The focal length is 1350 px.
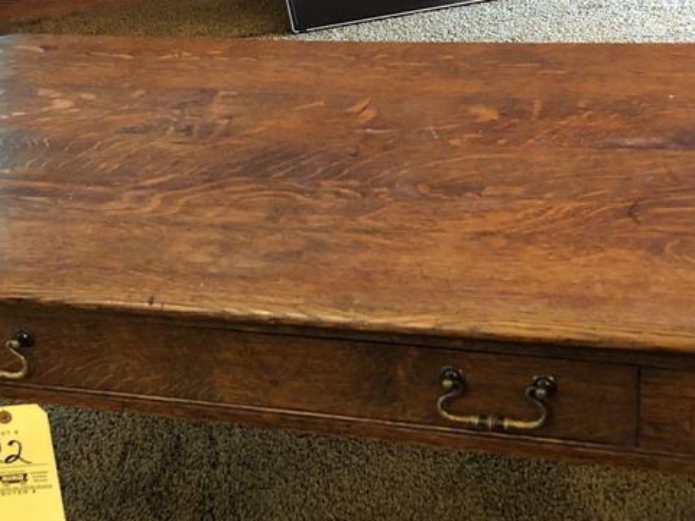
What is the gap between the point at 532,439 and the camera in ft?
3.19

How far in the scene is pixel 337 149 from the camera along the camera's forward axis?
1.23 meters

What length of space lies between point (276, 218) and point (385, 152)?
6.7 inches

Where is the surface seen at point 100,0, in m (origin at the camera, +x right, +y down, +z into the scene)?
(-0.58, -0.61, 3.20)

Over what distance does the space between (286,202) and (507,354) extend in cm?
26

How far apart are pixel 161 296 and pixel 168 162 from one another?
277 millimetres

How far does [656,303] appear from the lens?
0.90 meters

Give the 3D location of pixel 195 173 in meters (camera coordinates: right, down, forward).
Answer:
(-0.13, -0.08, 1.19)

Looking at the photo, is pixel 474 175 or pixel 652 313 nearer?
pixel 652 313

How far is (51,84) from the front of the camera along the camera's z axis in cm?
147

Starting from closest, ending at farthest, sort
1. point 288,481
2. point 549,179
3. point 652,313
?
point 652,313 < point 549,179 < point 288,481

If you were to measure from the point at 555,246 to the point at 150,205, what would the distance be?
1.13 ft

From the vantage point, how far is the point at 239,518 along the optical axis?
1359 mm

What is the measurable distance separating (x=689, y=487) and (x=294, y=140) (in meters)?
0.53

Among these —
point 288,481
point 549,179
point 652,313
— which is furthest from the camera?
point 288,481

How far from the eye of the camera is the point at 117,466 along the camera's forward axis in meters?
1.46

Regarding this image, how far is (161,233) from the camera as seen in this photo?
107 centimetres

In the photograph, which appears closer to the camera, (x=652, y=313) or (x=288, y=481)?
(x=652, y=313)

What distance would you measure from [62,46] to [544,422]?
2.91 feet

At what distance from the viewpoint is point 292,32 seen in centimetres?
290

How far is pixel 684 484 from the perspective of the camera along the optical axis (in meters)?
1.37

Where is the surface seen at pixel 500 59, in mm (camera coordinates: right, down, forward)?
(162, -212, 1447)
